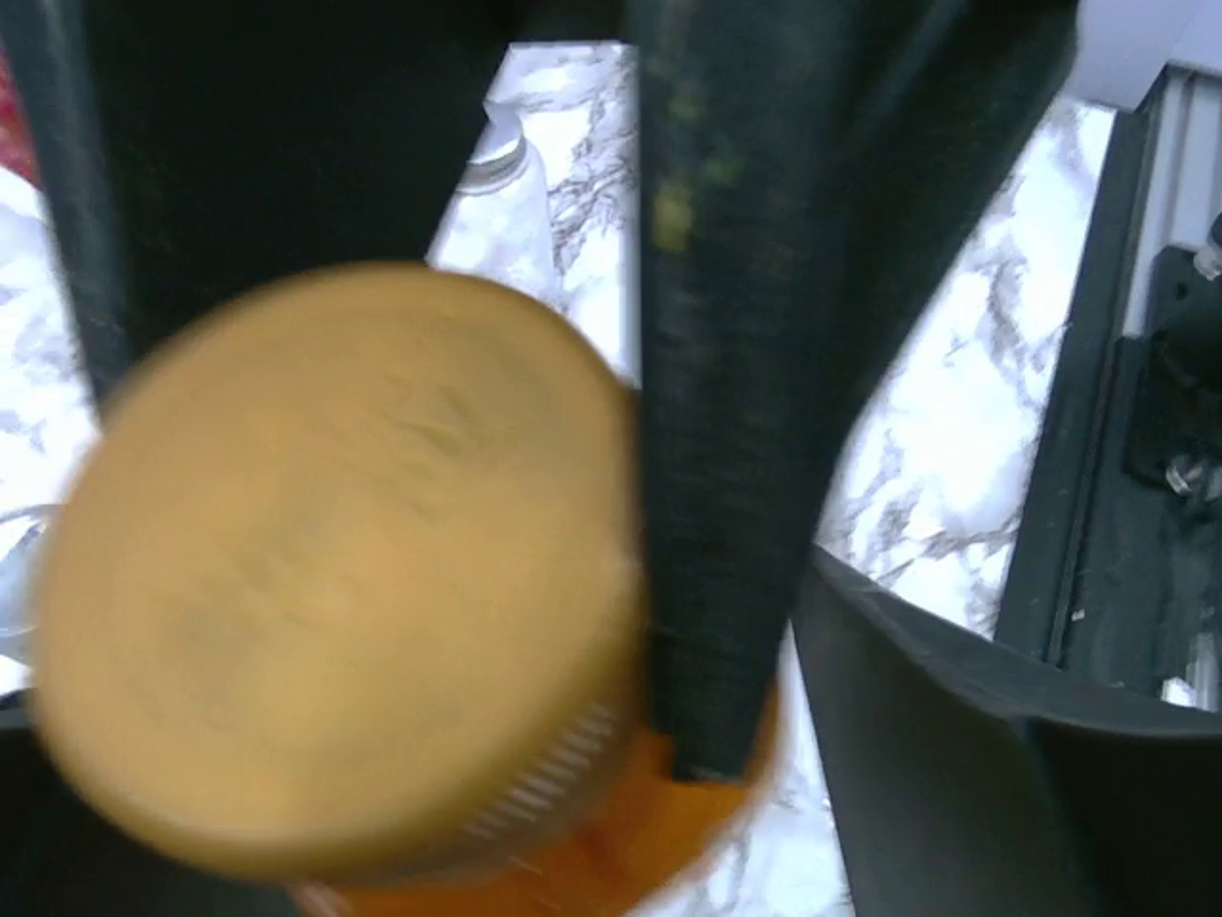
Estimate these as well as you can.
Would you mind estimating how wide the orange-gold cap seen at x=340, y=597 is? Reply in plain English.

Edge to edge, the orange-gold cap seen at x=340, y=597 spans 3.5 cm.

How long would a straight line from the orange-gold cap seen at x=340, y=597 to the bottle seen at x=493, y=234 be? Reply in plain English.

The orange-gold cap seen at x=340, y=597 and the bottle seen at x=493, y=234 are 49.2 cm apart.

